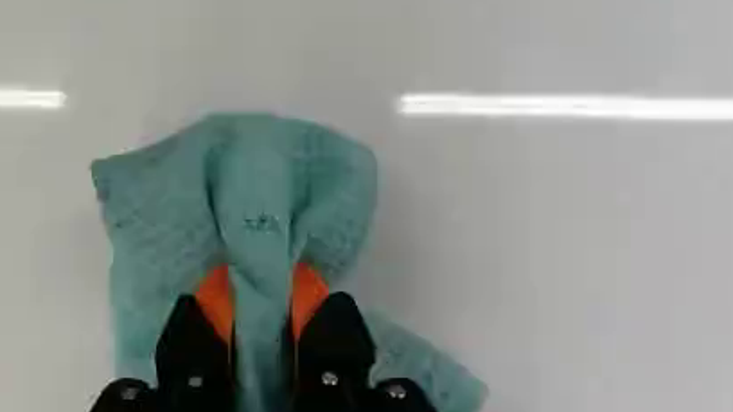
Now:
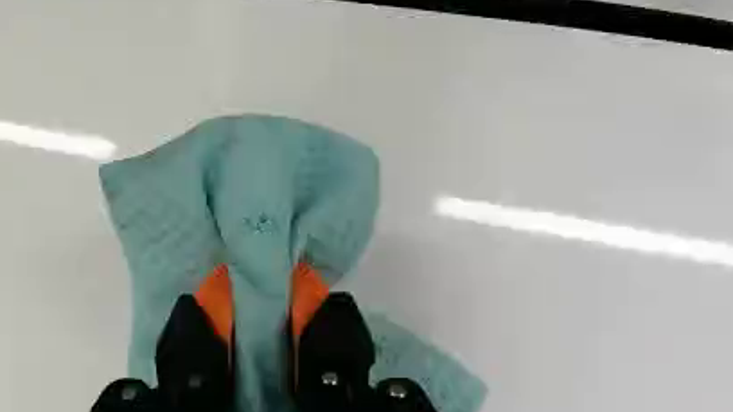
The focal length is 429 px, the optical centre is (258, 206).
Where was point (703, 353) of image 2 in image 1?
[542, 41]
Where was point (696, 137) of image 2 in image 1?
out of view
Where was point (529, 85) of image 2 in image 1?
out of view
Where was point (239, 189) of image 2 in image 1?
moved
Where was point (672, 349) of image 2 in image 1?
[508, 42]
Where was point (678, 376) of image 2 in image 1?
[514, 68]
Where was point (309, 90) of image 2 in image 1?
out of view
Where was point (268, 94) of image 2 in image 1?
out of view
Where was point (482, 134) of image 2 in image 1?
out of view
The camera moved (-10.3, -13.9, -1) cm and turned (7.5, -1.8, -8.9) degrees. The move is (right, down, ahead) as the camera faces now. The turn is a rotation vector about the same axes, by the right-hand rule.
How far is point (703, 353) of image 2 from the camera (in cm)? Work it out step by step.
Match in image 1: (542, 41)
Lens distortion: too large to triangulate
Depth ≈ 28.4 cm
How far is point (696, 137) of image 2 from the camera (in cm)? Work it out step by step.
Match in image 1: out of view, so can't triangulate
Depth ≈ 32.9 cm
